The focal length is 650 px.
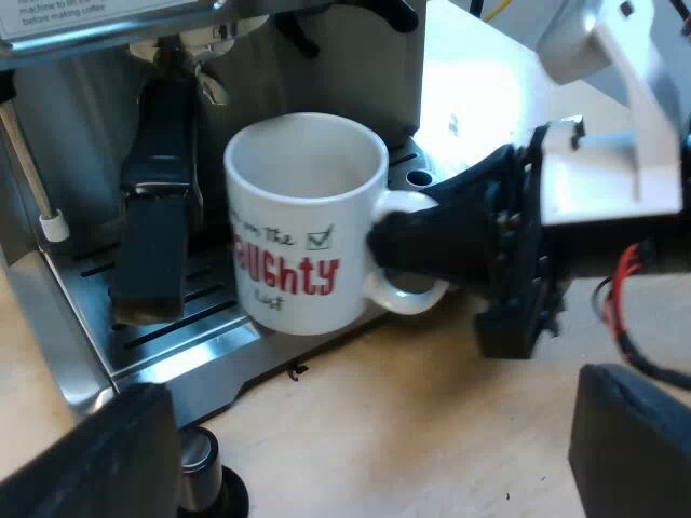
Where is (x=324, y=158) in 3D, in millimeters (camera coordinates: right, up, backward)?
(-16, 65, -363)

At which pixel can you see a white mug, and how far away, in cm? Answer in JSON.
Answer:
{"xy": [306, 221], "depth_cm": 30.1}

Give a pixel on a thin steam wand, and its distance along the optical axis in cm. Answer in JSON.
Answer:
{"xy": [30, 162], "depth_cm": 33.2}

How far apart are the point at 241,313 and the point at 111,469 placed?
281 mm

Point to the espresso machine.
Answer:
(324,54)

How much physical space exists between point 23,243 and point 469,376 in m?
0.283

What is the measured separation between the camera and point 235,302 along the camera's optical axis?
377 mm

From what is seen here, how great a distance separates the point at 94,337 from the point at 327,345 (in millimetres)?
146

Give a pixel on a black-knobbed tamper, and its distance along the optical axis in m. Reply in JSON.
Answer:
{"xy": [201, 480], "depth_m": 0.296}

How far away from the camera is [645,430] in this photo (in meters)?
0.094

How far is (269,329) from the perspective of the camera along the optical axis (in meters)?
0.368

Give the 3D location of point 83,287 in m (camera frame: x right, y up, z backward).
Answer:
(-0.152, -0.007, -0.371)

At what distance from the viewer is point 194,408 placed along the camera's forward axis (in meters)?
0.361

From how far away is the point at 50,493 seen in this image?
0.260 feet

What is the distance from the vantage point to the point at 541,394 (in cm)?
42.2

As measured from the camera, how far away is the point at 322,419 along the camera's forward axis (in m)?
0.392

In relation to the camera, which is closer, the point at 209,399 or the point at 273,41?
the point at 209,399

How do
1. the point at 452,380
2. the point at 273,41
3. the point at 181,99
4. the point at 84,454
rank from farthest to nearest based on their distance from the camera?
the point at 452,380
the point at 273,41
the point at 181,99
the point at 84,454

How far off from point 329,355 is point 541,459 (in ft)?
0.469

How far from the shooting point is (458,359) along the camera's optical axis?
1.424ft

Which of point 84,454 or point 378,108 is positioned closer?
point 84,454
